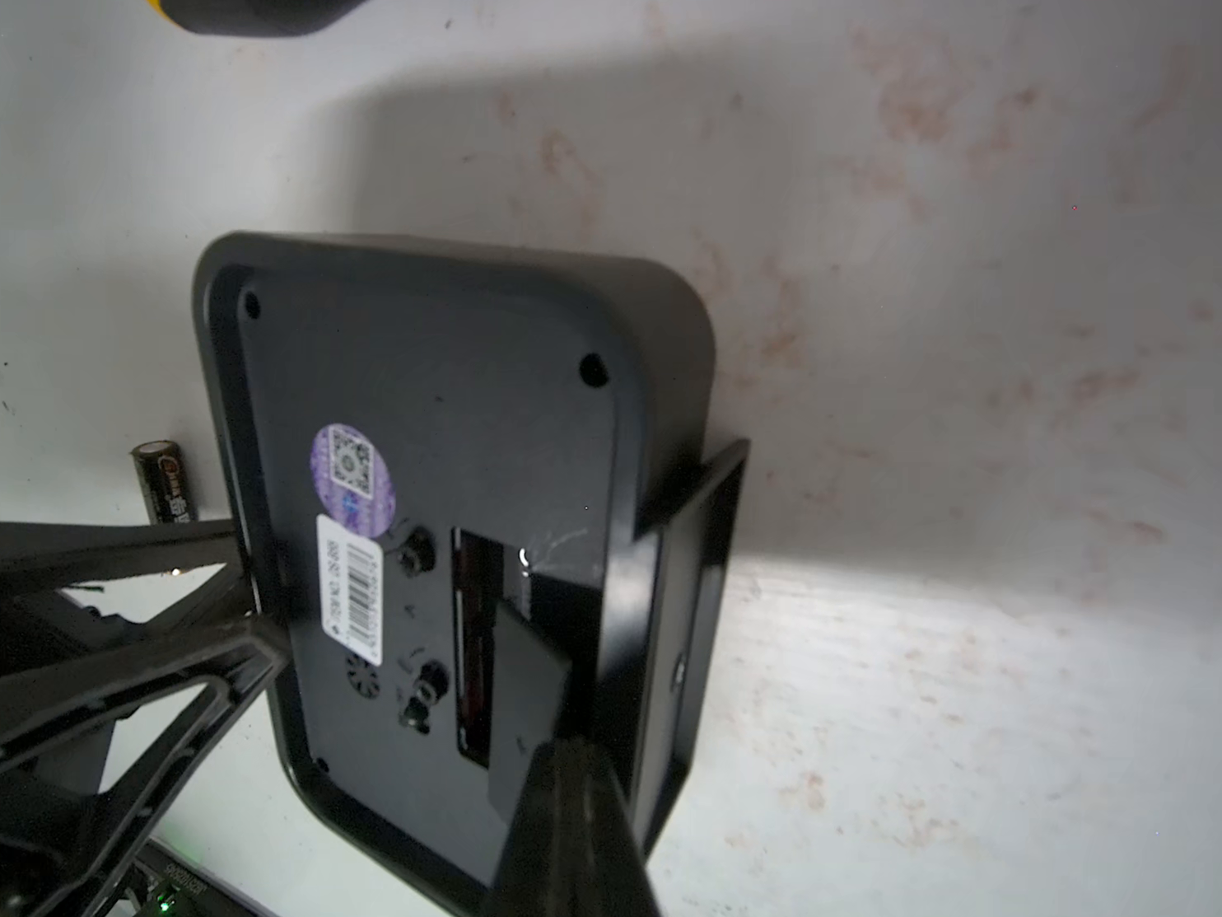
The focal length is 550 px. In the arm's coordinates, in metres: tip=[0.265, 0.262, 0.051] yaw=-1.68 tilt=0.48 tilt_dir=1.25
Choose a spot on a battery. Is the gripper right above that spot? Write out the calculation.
Battery: at (160, 478)
Where the gripper would land: (650, 618)
Error right in the image ≈ -0.184 m
Error up in the image ≈ 0.001 m
Image right, in the arm's axes = (cos(yaw), sin(yaw)) = (cos(-1.68), sin(-1.68)) = (-0.109, -0.994)
Image up, in the arm's axes = (-sin(yaw), cos(yaw)) = (0.994, -0.109)
Move = error right * image right + error up * image up = -0.184 * (-0.109, -0.994) + 0.001 * (0.994, -0.109) = (0.021, 0.183) m
Target = tip + move = (0.265, 0.262) + (0.021, 0.183) = (0.286, 0.445) m
Length of the move = sqrt(0.021^2 + 0.183^2) = 0.184 m
Lined up (within 0.02 m)? 0.184 >= 0.02, so no
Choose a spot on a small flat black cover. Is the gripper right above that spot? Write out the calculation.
Small flat black cover: at (529, 693)
Where the gripper would land: (650, 618)
Error right in the image ≈ -0.007 m
Error up in the image ≈ 0.011 m (as if seen from straight overhead; perspective puts the point's pixel below the landing spot)
Image right, in the arm's axes = (cos(yaw), sin(yaw)) = (cos(-1.68), sin(-1.68)) = (-0.109, -0.994)
Image up, in the arm's axes = (-sin(yaw), cos(yaw)) = (0.994, -0.109)
Move = error right * image right + error up * image up = -0.007 * (-0.109, -0.994) + 0.011 * (0.994, -0.109) = (0.012, 0.006) m
Target = tip + move = (0.265, 0.262) + (0.012, 0.006) = (0.277, 0.268) m
Length of the move = sqrt(0.012^2 + 0.006^2) = 0.013 m
Lined up (within 0.02 m)? 0.013 < 0.02, so yes
